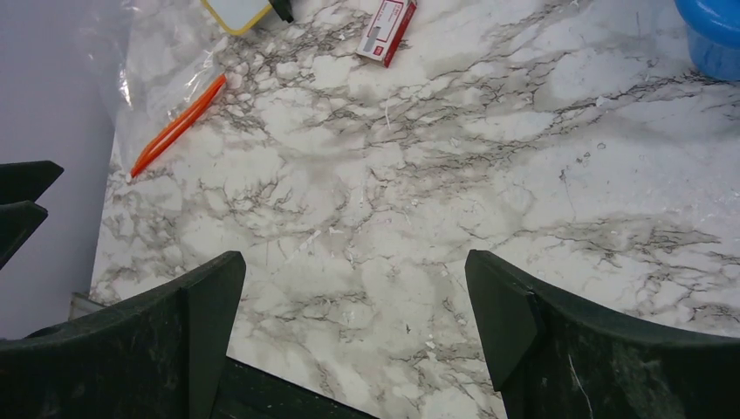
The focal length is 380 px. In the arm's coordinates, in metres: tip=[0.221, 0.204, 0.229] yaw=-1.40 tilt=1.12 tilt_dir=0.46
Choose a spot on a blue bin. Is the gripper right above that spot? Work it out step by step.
Blue bin: at (722, 25)
Going straight down, the gripper lands at: (485, 266)
Error right in the picture ≈ 0.143 m
Error up in the picture ≈ 0.105 m
Picture right, in the arm's axes = (cos(yaw), sin(yaw)) = (cos(-1.40), sin(-1.40)) = (0.170, -0.985)
Picture up, in the arm's axes = (-sin(yaw), cos(yaw)) = (0.985, 0.170)
Move = error right × picture right + error up × picture up = 0.143 × (0.170, -0.985) + 0.105 × (0.985, 0.170) = (0.128, -0.123) m
New position = tip + move = (0.221, 0.204) + (0.128, -0.123) = (0.349, 0.081) m
Distance to move = √(0.128² + (-0.123)²) = 0.178 m
Lined up (within 0.02 m)? 0.178 ≥ 0.02, so no
